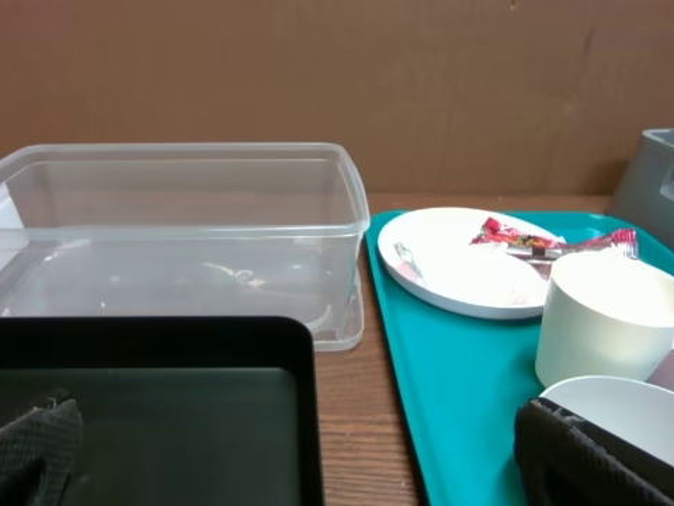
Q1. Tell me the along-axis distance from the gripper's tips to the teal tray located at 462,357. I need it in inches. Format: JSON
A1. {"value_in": 7.9}

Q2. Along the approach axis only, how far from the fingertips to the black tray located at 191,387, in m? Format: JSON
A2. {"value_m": 0.171}

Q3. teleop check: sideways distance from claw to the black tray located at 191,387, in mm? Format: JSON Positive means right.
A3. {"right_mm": -75}

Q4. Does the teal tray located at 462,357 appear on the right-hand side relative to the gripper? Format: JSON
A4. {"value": true}

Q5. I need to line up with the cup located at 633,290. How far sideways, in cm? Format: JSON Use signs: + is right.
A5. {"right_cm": 21.5}

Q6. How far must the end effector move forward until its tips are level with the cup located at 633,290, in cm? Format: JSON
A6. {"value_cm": 18.1}

